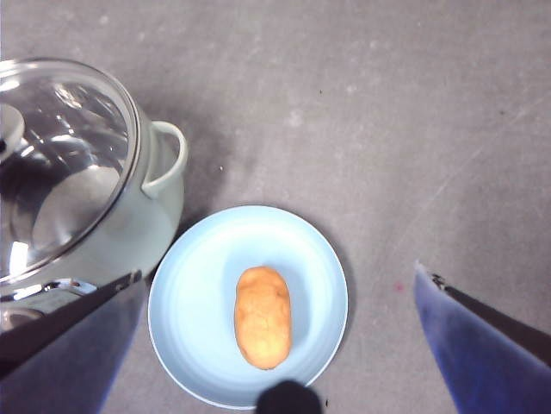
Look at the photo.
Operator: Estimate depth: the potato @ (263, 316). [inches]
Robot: approx. 13.6 in
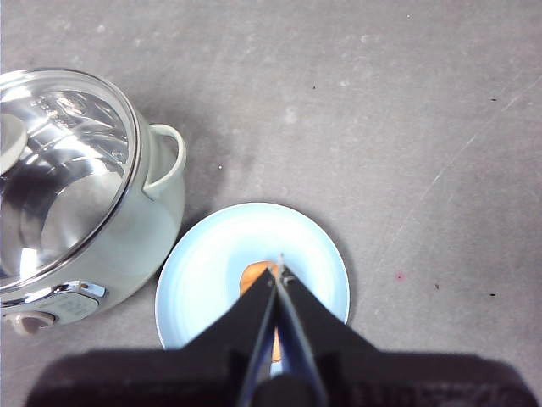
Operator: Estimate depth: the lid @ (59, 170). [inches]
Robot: approx. 18.3 in
